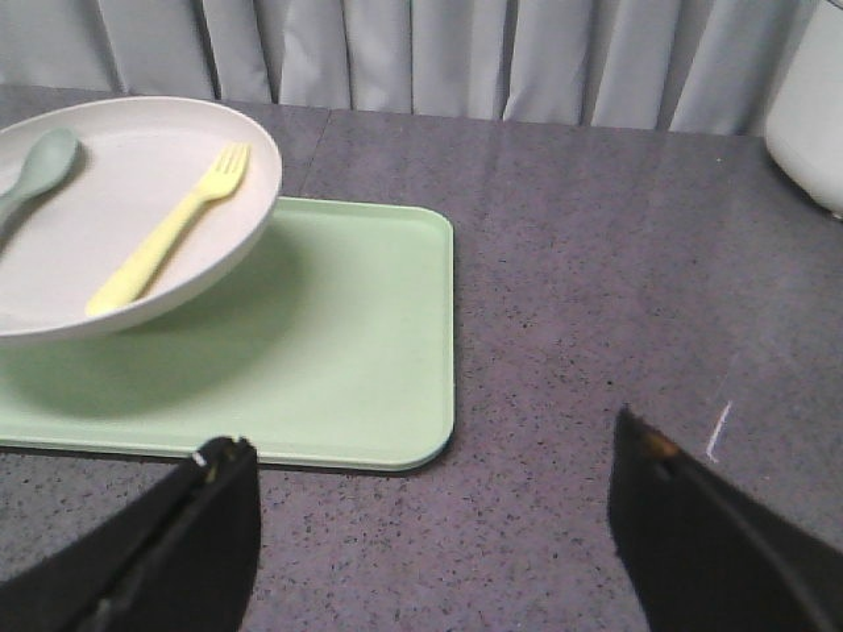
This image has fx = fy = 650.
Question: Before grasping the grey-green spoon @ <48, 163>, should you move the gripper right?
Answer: Nope.

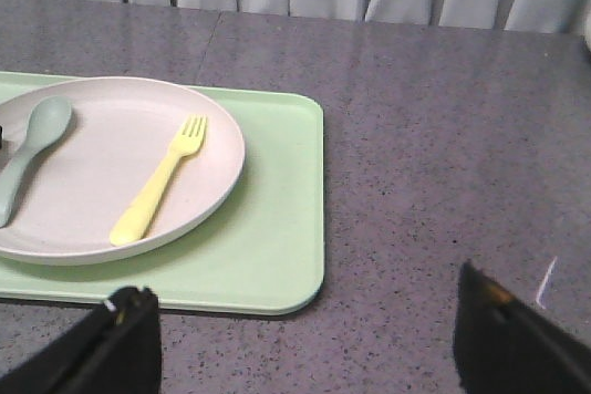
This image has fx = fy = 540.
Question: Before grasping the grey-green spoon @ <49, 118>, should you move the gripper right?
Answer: Nope.

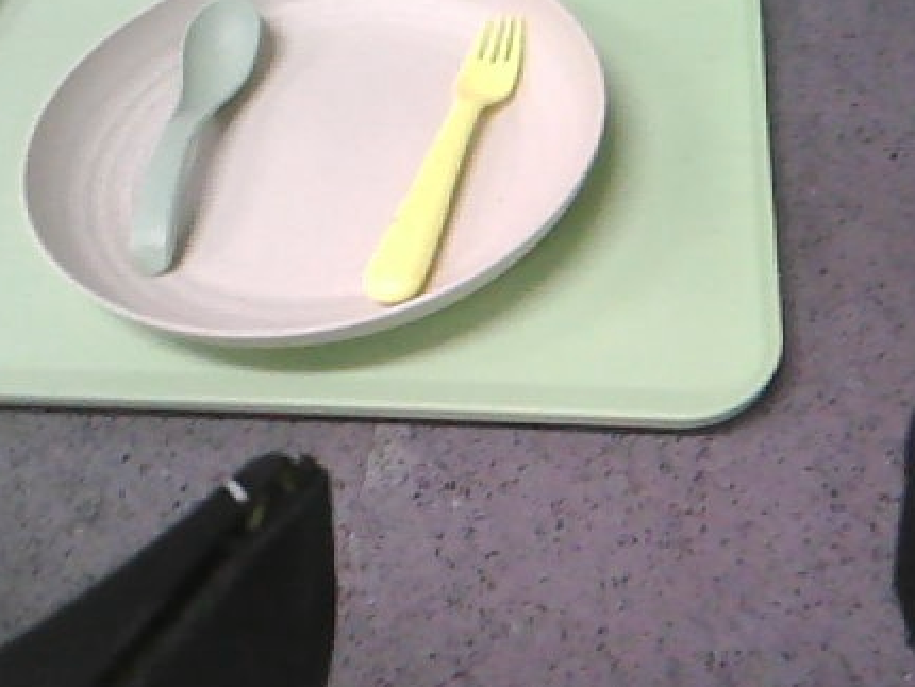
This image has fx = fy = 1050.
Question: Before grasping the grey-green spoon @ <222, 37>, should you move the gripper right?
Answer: Nope.

